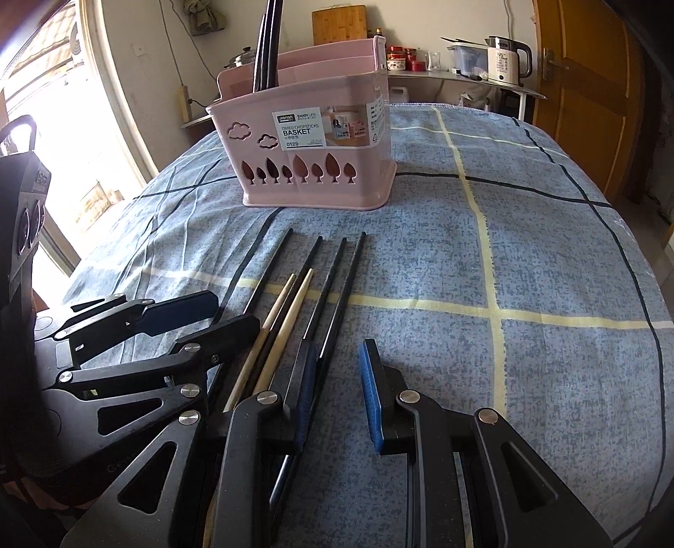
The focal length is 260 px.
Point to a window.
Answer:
(63, 147)

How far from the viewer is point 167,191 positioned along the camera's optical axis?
321 millimetres

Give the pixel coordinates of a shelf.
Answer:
(449, 75)

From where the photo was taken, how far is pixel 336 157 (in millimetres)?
178

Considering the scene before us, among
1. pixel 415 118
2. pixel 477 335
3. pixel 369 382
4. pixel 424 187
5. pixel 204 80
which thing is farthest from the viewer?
pixel 204 80

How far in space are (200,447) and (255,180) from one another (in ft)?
0.717

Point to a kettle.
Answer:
[505,59]

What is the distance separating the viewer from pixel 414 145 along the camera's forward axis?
0.264 metres

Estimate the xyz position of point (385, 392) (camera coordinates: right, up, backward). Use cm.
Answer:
(1.7, -3.6, -8.0)

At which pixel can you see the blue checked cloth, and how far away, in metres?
[548,253], 0.139 metres

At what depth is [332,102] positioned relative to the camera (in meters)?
0.141

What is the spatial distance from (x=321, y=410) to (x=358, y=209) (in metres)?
0.150

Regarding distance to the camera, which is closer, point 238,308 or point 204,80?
point 238,308

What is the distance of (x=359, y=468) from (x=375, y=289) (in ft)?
0.316

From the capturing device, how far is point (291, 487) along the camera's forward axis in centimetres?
8.8

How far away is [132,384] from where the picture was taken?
69 millimetres

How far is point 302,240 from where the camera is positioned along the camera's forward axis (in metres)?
0.187

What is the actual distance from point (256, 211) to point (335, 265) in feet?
0.361

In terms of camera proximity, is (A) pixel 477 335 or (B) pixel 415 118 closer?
(A) pixel 477 335

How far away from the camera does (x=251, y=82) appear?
0.573 feet

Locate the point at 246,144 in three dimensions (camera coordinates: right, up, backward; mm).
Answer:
(-75, 117, -188)
